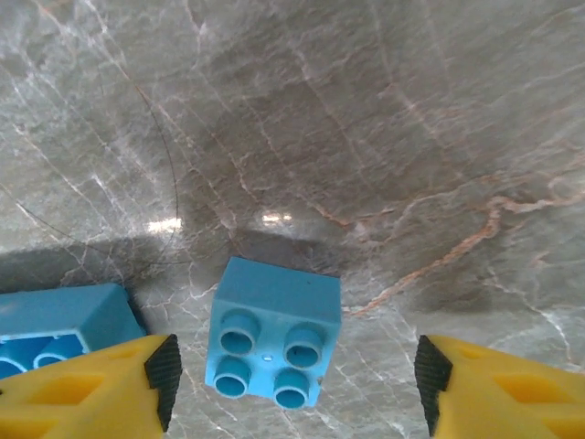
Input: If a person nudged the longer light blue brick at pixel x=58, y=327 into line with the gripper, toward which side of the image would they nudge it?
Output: right
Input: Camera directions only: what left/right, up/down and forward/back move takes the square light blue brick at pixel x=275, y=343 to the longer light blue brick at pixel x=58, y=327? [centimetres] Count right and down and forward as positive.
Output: [-5.5, -0.4, -0.1]
